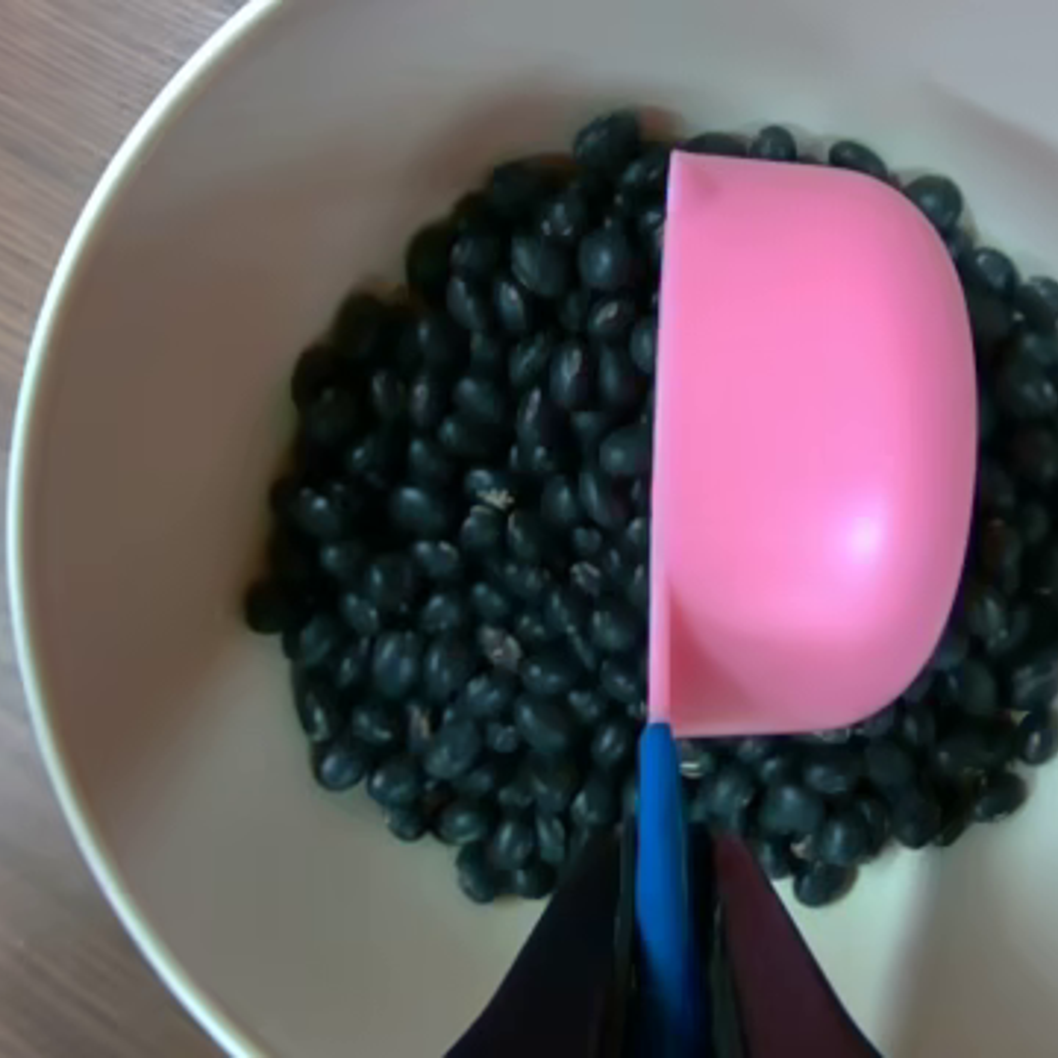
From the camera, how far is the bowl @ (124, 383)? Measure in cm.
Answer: 12.9 centimetres.
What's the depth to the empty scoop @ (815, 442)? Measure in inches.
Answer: 4.2 inches.
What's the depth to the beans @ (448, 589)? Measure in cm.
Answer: 16.2 centimetres.
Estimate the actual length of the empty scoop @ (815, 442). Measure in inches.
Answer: 2.8 inches.
